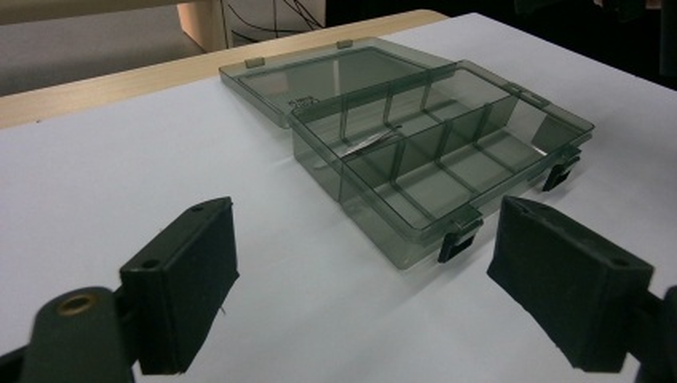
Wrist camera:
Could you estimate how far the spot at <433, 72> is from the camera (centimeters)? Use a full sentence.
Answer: The spot at <433, 72> is at a depth of 31.8 centimeters.
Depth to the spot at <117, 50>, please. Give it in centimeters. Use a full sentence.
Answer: From the viewpoint of this photo, the spot at <117, 50> is 177.4 centimeters away.
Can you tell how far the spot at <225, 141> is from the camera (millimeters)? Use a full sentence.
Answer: The spot at <225, 141> lies at roughly 283 millimeters from the camera.
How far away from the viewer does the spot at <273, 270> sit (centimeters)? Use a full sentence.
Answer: Seen from the camera, the spot at <273, 270> lies at a depth of 20.4 centimeters.
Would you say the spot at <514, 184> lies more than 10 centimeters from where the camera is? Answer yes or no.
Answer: Yes
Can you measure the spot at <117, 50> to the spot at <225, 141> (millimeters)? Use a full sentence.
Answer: The direct distance between the spot at <117, 50> and the spot at <225, 141> works out to 1949 millimeters.
